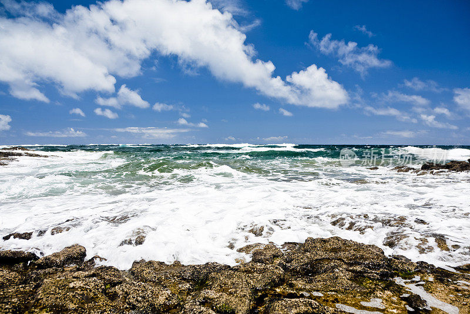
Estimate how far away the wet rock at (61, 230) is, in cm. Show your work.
Edge pixels: (50, 233), (70, 227)
Real span ≈ 39.1 cm
Apparent span = √((70 - 50)² + (233 - 227)²) = 21 px
Focal length ≈ 220 px
Depth = focal length × real span / apparent span = 220 × 39.1 / 21 = 409.6 cm
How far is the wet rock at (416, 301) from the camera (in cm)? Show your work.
Edge pixels: (402, 297), (426, 305)
Real span ≈ 24.5 cm
Apparent span = √((426 - 402)² + (305 - 297)²) = 25 px
Depth = focal length × real span / apparent span = 220 × 24.5 / 25 = 215.6 cm
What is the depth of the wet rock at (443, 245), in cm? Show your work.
Edge pixels: (435, 238), (449, 250)
Real span ≈ 28.1 cm
Apparent span = √((449 - 435)² + (250 - 238)²) = 18 px
Depth = focal length × real span / apparent span = 220 × 28.1 / 18 = 343.4 cm
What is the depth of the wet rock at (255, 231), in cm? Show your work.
Edge pixels: (248, 231), (263, 231)
Real span ≈ 29.5 cm
Apparent span = 263 - 248 = 15 px
Depth = focal length × real span / apparent span = 220 × 29.5 / 15 = 432.7 cm
